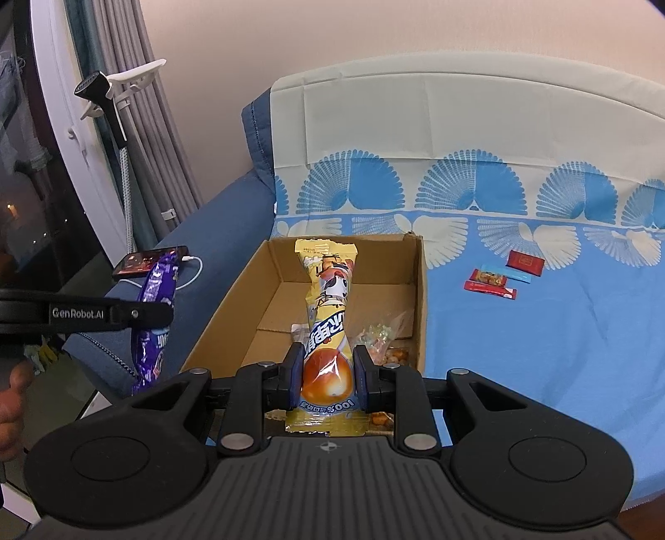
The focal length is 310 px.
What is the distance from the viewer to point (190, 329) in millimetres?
497

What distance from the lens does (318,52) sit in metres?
0.747

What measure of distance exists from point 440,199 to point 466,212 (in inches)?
2.74

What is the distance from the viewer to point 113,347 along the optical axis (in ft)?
1.245

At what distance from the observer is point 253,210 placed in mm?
738

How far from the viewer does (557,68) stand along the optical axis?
47.4 centimetres

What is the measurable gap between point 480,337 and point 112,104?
105.9 cm

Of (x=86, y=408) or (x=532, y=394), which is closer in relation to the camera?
(x=532, y=394)

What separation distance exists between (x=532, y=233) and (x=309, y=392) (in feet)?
2.333

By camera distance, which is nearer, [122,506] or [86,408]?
[122,506]

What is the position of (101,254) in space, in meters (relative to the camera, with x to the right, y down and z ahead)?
(-1.000, -0.105, 1.096)

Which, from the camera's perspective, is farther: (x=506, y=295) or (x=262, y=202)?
(x=262, y=202)

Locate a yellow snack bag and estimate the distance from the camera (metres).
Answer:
(331, 299), 0.150 metres

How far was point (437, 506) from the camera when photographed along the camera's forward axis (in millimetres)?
39

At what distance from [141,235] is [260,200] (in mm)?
497

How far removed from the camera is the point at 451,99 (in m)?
0.603

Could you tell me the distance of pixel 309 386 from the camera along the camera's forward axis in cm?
11.2

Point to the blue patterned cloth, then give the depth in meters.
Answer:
[540,332], 0.429 meters

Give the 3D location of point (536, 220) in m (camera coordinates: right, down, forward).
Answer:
(0.492, -0.139, 0.614)

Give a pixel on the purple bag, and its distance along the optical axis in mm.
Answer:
(151, 349), 200 mm
